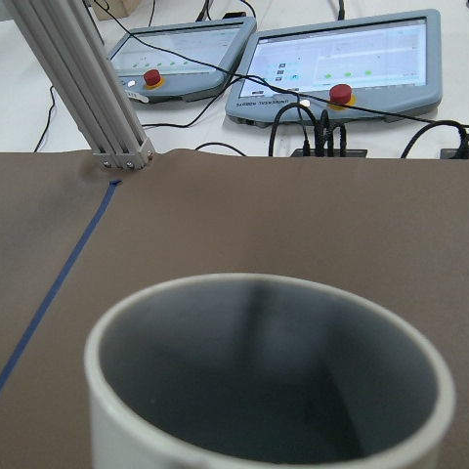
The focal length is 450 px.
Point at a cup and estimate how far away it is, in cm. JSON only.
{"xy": [217, 370], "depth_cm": 15.0}
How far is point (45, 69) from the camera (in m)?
0.446
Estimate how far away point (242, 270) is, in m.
0.398
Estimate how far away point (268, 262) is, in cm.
39.6
